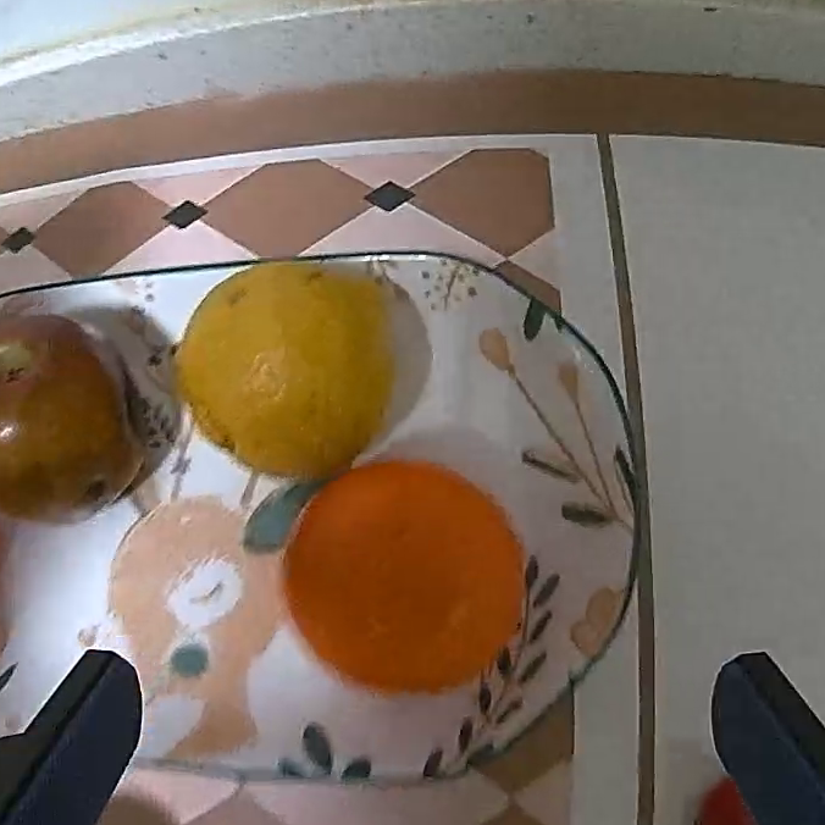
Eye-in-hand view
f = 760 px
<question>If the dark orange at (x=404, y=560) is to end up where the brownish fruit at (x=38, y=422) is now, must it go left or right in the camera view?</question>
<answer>Left</answer>
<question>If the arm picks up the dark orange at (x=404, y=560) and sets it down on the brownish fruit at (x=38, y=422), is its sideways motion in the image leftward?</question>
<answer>Yes</answer>
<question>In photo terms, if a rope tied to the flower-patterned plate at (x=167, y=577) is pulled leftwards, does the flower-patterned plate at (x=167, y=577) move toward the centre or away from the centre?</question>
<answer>Away from the centre</answer>
